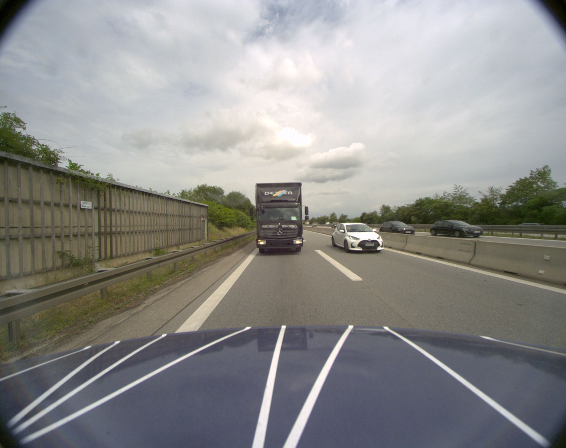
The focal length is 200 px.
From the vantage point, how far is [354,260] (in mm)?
8458

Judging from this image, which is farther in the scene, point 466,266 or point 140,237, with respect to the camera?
point 140,237

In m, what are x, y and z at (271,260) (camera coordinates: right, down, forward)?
(-0.57, 1.55, 9.01)

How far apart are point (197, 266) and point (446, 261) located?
31.1 ft

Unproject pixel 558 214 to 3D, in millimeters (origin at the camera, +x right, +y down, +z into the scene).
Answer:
(42421, -1758, 30745)

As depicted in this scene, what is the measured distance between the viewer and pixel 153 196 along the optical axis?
8488mm

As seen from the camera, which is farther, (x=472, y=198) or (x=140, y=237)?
(x=472, y=198)

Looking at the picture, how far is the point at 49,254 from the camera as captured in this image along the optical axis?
4675 mm

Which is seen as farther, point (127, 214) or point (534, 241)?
point (534, 241)

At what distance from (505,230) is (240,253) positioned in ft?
69.4

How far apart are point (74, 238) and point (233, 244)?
10507 millimetres

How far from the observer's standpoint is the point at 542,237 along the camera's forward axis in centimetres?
1620

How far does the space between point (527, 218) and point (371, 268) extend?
1927 inches

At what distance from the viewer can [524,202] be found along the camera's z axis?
126 ft

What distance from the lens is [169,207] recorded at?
992 cm

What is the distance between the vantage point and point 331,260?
862 centimetres

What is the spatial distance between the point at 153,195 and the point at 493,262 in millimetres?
12324

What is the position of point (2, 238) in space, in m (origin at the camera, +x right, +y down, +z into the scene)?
(-5.55, 0.24, 3.93)

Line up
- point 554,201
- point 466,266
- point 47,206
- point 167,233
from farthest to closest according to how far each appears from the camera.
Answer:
point 554,201 → point 167,233 → point 466,266 → point 47,206

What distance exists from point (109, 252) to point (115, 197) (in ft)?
5.98

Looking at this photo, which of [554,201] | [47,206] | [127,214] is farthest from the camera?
[554,201]

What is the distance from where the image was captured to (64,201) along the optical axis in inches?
200

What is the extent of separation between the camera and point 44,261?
4.68m
